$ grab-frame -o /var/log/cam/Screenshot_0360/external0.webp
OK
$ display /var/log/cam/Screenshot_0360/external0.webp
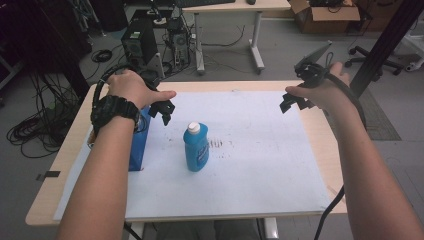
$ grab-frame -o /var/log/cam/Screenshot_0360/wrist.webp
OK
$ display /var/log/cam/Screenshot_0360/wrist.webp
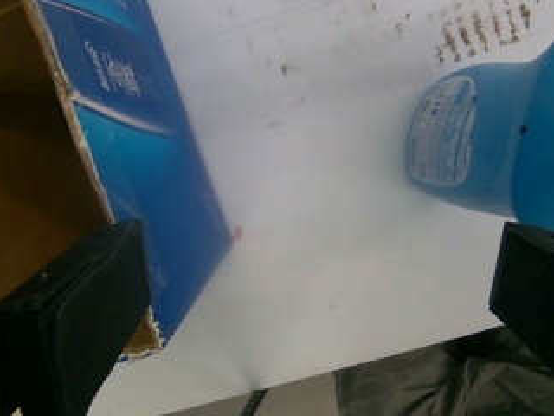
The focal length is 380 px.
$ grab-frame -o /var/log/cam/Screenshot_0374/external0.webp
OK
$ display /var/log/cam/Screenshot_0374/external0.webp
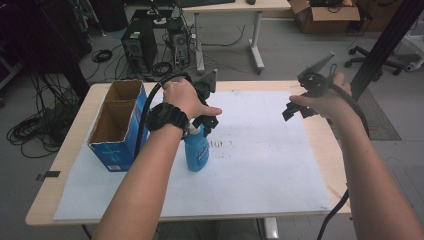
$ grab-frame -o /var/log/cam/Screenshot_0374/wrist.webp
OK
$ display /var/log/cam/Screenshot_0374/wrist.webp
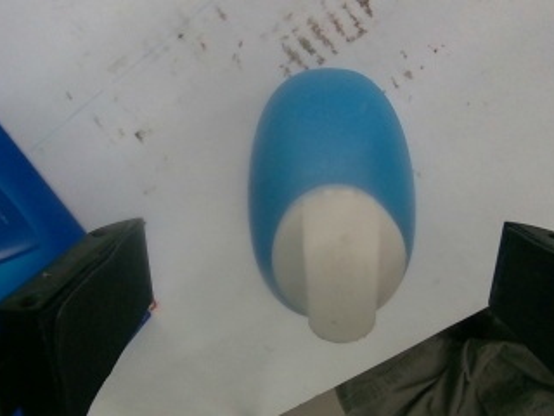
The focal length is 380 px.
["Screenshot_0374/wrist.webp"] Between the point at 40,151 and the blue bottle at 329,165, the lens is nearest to the blue bottle at 329,165.
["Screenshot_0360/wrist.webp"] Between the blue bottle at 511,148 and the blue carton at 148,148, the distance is 171 mm.
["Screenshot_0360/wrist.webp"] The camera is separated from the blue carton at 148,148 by 201 mm.
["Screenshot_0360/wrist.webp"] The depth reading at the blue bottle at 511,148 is 147 mm.
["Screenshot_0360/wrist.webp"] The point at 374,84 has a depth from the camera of 288 mm.
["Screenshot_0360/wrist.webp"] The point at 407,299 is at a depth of 319 mm.
